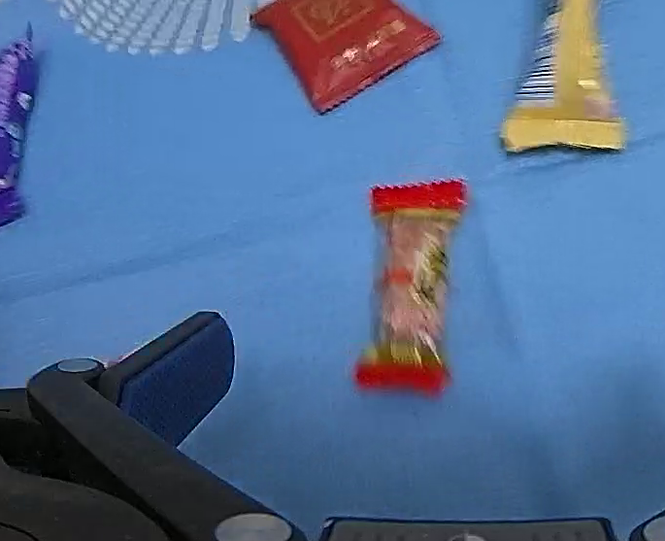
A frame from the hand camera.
Is it the case that the spot at (3, 30) lies farther from the camera than the spot at (224, 257)? Answer: Yes
The spot at (586, 108) and the spot at (510, 50): which is further from the camera? Reply in plain English. Answer: In this photo, of the spot at (586, 108) and the spot at (510, 50), the more distant one is the spot at (510, 50).
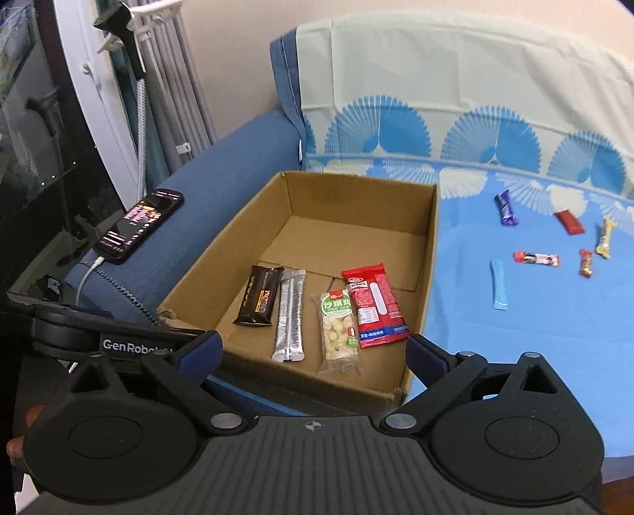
Is it the case that the spot at (495, 284) lies farther from the camera than the spot at (376, 58)? Answer: No
The spot at (330, 163) and the spot at (252, 225): which is further from the camera? Reply in plain English. Answer: In this photo, of the spot at (330, 163) and the spot at (252, 225), the more distant one is the spot at (330, 163).
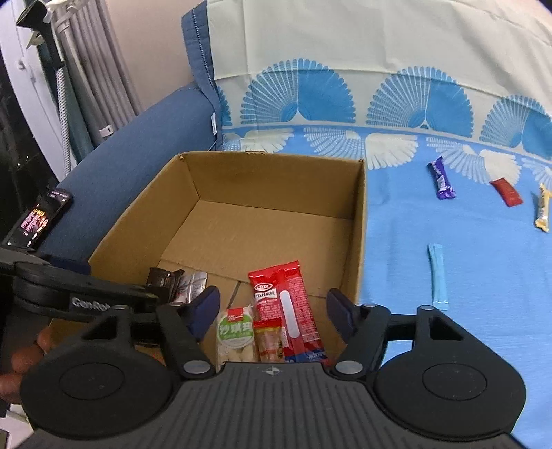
Is it the case that the spot at (270, 296) lies farther from the camera than the spot at (254, 176)? Answer: No
The spot at (162, 144) and the spot at (135, 189): which is further from the camera? Reply in plain English. Answer: In this photo, of the spot at (162, 144) and the spot at (135, 189), the more distant one is the spot at (162, 144).
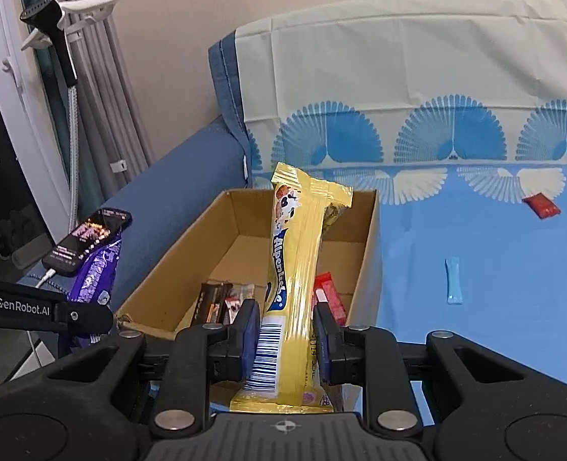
Is it the case that the spot at (8, 115) lies farther from the camera than the spot at (422, 145)? Answer: Yes
The spot at (450, 140) and the spot at (35, 408): which is further from the camera? Reply in plain English. Answer: In this photo, of the spot at (450, 140) and the spot at (35, 408), the more distant one is the spot at (450, 140).
